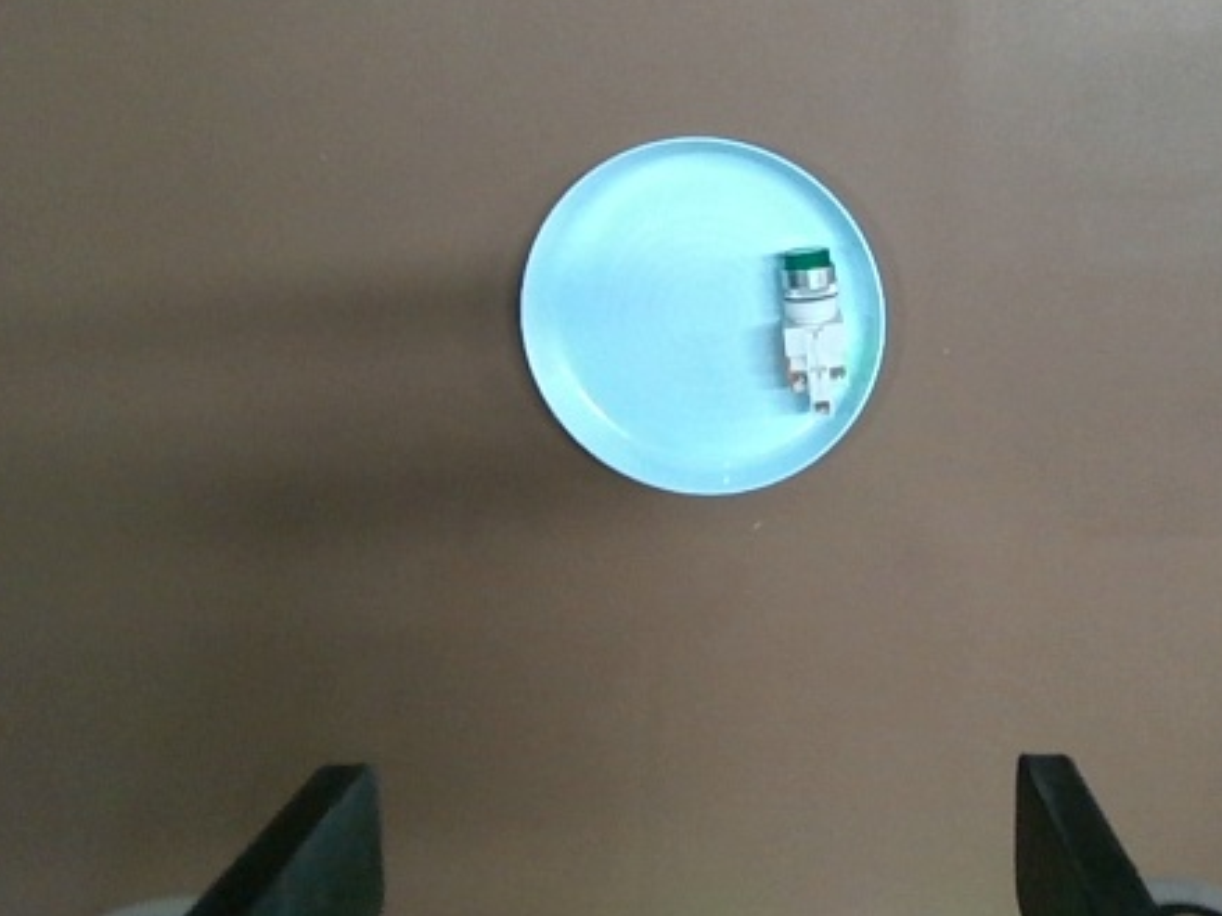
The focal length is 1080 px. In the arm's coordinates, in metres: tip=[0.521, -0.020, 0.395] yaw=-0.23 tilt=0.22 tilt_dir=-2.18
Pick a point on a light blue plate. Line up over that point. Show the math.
Light blue plate: at (655, 282)
Going straight down, the gripper lands at: (813, 283)
Error right in the picture ≈ -0.082 m
Error up in the picture ≈ -0.005 m
Picture right, in the arm's axes = (cos(yaw), sin(yaw)) = (cos(-0.23), sin(-0.23)) = (0.974, -0.228)
Picture up, in the arm's axes = (-sin(yaw), cos(yaw)) = (0.228, 0.974)
Move = error right * picture right + error up * picture up = -0.082 * (0.974, -0.228) + (-0.005) * (0.228, 0.974) = (-0.081, 0.014) m
New position = tip + move = (0.521, -0.020) + (-0.081, 0.014) = (0.440, -0.006) m
Length of the move = sqrt((-0.081)^2 + 0.014^2) = 0.082 m
Already lined up (within 0.02 m)? 0.082 >= 0.02, so no
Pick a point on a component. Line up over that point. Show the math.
Component: at (814, 338)
Going straight down, the gripper lands at: (813, 283)
Error right in the picture ≈ 0.001 m
Error up in the picture ≈ -0.025 m
Picture right, in the arm's axes = (cos(yaw), sin(yaw)) = (cos(-0.23), sin(-0.23)) = (0.974, -0.228)
Picture up, in the arm's axes = (-sin(yaw), cos(yaw)) = (0.228, 0.974)
Move = error right * picture right + error up * picture up = 0.001 * (0.974, -0.228) + (-0.025) * (0.228, 0.974) = (-0.005, -0.025) m
New position = tip + move = (0.521, -0.020) + (-0.005, -0.025) = (0.516, -0.045) m
Length of the move = sqrt((-0.005)^2 + (-0.025)^2) = 0.025 m
Already lined up (within 0.02 m)? 0.025 >= 0.02, so no
